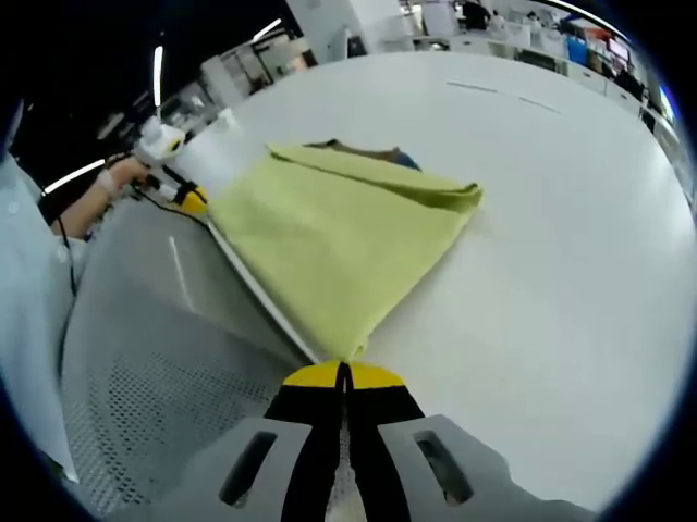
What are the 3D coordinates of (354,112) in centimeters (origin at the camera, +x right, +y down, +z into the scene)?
(2.0, -29.7, 38.8)

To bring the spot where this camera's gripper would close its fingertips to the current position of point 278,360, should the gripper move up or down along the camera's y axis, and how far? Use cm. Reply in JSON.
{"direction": "down", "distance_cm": 2.5}

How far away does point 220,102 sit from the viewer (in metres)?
3.775

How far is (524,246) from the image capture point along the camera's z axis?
5.76 inches

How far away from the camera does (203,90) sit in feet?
11.246

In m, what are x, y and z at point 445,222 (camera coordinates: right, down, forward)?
(0.084, -0.033, 0.176)

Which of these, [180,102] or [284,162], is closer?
[284,162]

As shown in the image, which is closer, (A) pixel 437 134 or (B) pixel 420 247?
(B) pixel 420 247

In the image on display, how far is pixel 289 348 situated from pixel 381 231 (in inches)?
4.88

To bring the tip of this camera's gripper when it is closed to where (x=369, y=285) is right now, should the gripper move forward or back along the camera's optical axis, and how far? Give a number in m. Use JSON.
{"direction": "forward", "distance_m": 0.032}

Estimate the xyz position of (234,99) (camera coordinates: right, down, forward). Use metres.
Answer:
(-2.504, -3.730, 3.872)

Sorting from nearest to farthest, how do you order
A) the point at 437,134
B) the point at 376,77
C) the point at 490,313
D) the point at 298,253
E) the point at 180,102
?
1. the point at 490,313
2. the point at 298,253
3. the point at 437,134
4. the point at 376,77
5. the point at 180,102

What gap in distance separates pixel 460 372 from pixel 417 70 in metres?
0.775

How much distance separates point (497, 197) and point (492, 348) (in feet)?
0.463

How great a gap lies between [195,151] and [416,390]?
1204 millimetres

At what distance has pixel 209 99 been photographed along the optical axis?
3.626 metres

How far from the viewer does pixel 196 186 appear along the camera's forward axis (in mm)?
337

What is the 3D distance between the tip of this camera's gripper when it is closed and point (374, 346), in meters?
0.025

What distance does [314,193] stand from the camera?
25.2cm

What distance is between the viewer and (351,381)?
87mm

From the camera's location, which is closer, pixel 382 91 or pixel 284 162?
pixel 284 162

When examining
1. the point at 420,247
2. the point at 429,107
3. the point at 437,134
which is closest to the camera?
the point at 420,247

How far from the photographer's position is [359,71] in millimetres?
657

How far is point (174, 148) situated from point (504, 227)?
46.7 centimetres

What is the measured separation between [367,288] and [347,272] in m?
0.021

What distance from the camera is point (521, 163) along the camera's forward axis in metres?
0.190

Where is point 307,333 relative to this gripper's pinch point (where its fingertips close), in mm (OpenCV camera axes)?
(-38, -4, 32)
